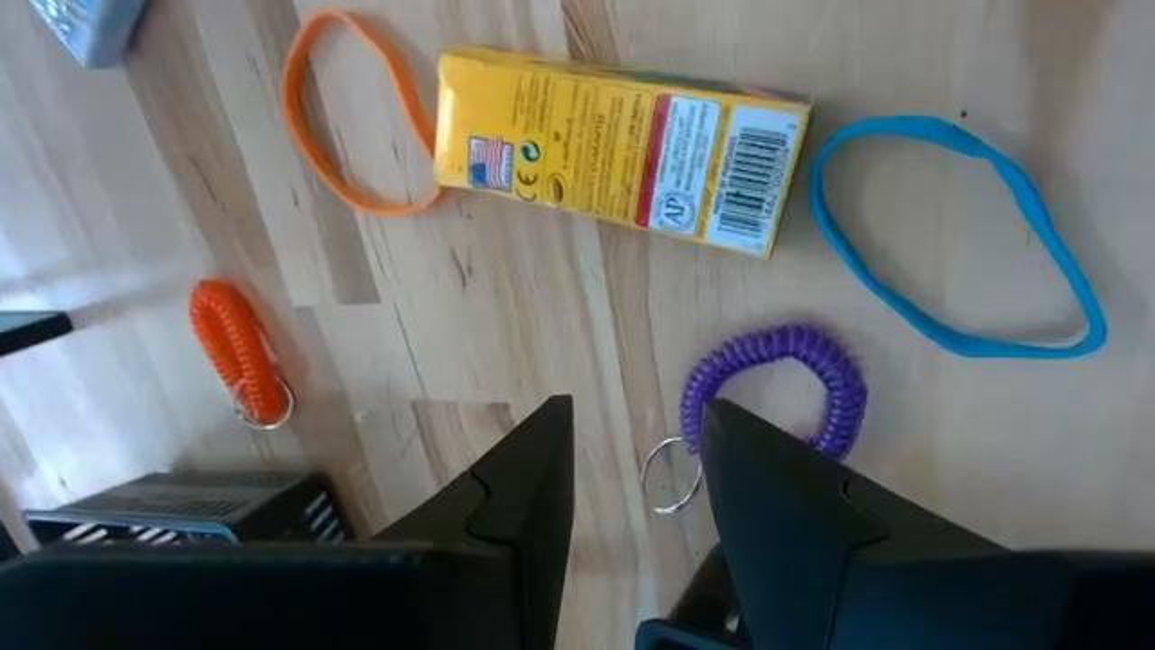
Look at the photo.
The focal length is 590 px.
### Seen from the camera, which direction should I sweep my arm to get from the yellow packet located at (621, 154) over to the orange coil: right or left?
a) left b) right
a

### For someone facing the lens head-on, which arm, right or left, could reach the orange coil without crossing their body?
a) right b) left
a

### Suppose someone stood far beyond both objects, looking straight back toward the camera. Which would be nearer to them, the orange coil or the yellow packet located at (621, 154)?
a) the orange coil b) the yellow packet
a

